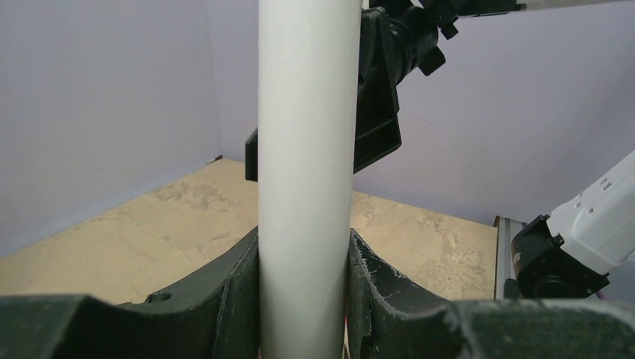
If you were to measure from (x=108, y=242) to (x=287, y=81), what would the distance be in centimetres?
58.9

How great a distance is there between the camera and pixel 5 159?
507 mm

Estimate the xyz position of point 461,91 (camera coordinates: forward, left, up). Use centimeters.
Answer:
(59.2, -25.8, 16.8)

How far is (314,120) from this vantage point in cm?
10.0

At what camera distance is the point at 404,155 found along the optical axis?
0.690 meters

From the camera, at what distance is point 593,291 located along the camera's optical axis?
12.36 inches

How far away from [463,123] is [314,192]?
0.587m

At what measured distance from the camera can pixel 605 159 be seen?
1.744 feet

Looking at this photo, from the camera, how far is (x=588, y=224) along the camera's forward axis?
11.85 inches

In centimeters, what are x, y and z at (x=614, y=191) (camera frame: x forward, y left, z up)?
(29.0, -26.6, -0.9)

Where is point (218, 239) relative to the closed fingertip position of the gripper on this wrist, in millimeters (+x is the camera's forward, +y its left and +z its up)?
(418, 176, -77)

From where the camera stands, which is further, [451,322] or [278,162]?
[278,162]

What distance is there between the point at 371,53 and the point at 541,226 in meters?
0.285

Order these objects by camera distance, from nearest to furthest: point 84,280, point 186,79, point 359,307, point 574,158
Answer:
point 359,307 → point 84,280 → point 574,158 → point 186,79

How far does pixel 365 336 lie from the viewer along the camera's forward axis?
79 mm

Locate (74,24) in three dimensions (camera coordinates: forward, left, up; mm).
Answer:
(550, 429, 273)

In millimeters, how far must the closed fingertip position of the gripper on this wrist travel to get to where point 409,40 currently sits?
212

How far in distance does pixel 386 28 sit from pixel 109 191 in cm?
67.4

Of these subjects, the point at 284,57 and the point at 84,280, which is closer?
the point at 284,57

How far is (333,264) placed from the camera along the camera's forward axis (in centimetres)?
11.0

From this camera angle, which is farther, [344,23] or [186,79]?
[186,79]

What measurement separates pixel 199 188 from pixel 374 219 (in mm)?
403

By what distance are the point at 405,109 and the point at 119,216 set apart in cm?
60.5

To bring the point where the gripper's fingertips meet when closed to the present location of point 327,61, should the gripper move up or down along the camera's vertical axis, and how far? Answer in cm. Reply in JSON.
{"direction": "up", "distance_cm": 6.1}

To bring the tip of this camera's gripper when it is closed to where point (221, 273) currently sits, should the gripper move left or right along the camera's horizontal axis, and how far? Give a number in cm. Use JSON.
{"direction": "left", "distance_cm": 2.1}

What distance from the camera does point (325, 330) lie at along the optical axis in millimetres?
111

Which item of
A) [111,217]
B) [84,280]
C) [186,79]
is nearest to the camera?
[84,280]
